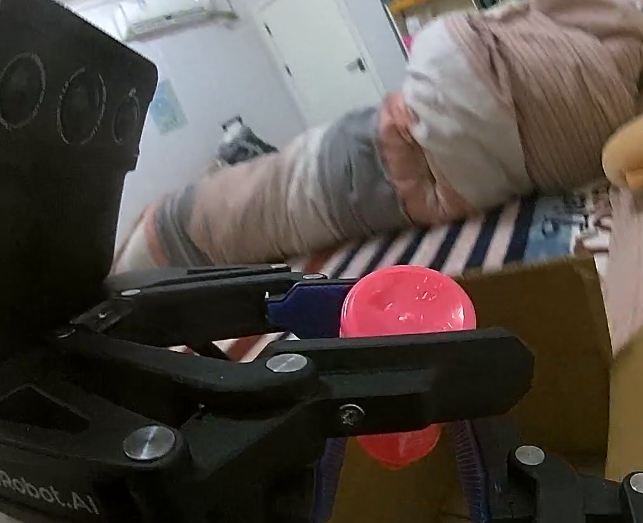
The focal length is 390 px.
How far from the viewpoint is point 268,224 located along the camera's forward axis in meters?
0.853

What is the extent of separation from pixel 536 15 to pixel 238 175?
28.90 inches

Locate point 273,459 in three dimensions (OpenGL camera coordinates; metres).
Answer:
(-0.008, -0.029, -0.053)

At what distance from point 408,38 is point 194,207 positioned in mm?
2348

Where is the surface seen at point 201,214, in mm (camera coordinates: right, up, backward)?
(-307, 119, -954)

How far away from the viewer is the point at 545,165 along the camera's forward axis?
543 mm

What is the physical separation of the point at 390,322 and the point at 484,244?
0.544 meters

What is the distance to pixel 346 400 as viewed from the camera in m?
0.060

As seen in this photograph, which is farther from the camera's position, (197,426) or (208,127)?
(208,127)

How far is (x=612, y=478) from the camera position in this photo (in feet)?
0.356

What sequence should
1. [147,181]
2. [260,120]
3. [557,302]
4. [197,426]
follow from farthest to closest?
[260,120], [147,181], [557,302], [197,426]

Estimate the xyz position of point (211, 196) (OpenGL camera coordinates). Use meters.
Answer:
(-0.279, 0.161, -0.943)

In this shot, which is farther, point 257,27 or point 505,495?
point 257,27

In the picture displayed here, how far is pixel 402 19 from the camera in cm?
247.8

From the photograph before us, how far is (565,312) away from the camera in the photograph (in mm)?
168

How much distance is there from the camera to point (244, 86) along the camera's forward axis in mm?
3210

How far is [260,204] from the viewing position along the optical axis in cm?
84.6

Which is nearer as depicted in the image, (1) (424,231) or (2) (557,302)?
(2) (557,302)

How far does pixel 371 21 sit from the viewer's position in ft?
9.127

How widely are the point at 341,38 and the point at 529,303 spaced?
11.309 feet

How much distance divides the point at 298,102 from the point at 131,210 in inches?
78.29

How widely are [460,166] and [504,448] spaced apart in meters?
0.588

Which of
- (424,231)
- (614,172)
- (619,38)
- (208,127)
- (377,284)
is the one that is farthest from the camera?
(208,127)
